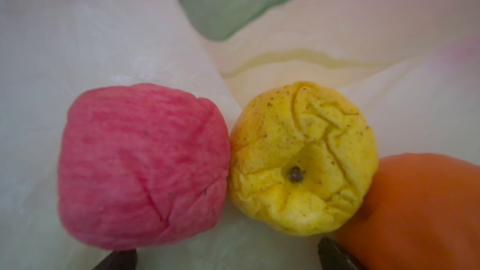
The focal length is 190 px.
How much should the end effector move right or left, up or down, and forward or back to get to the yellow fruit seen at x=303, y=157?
right 3.2 centimeters / up 4.6 centimeters / forward 0.8 centimeters

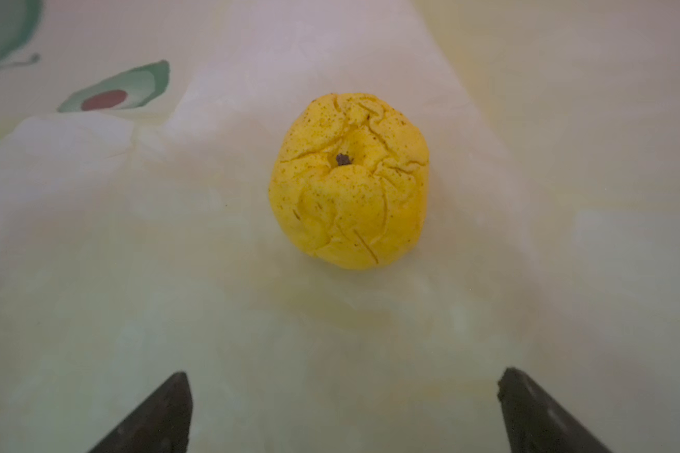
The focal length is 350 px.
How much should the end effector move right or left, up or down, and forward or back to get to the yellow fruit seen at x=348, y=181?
right 0.2 centimeters / up 3.4 centimeters / forward 5.8 centimeters

